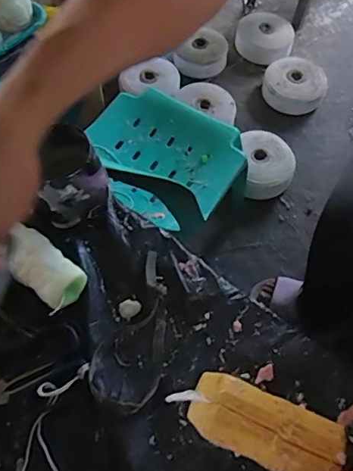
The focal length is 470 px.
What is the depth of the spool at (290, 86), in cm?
165.0
